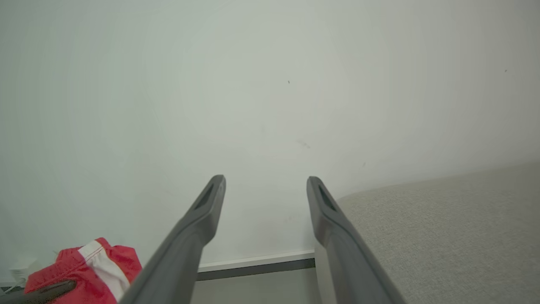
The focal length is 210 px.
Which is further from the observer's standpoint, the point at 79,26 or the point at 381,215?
the point at 79,26

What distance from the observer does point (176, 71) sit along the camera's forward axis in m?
0.516

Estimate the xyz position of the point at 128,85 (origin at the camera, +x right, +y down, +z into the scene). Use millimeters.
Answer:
(-356, -168, 523)

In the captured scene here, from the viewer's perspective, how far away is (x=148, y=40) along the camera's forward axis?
496mm

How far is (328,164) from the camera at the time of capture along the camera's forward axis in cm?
58.4

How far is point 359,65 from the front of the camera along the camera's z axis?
0.511 metres

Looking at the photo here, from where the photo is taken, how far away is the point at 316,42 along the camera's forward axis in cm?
49.8

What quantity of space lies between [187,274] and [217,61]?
0.522 meters

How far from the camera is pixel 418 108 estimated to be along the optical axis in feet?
1.762

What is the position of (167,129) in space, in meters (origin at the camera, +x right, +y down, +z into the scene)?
(-0.274, -0.060, 0.554)

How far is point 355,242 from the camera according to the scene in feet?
0.224

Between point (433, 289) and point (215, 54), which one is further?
point (215, 54)

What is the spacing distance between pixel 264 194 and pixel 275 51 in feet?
1.248

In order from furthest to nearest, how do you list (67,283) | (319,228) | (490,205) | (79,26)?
(79,26), (490,205), (67,283), (319,228)

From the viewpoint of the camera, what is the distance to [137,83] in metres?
0.522

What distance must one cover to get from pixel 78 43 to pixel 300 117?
0.571 m

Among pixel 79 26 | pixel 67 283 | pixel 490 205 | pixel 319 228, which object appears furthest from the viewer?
pixel 79 26

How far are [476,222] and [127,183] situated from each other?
78.8cm

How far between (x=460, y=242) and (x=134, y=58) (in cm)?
72.3

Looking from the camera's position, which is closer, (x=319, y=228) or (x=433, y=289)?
(x=319, y=228)

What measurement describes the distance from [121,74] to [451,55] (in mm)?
804

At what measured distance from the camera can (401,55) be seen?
503 mm

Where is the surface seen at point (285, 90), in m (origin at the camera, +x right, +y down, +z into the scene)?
(0.037, -0.153, 0.528)
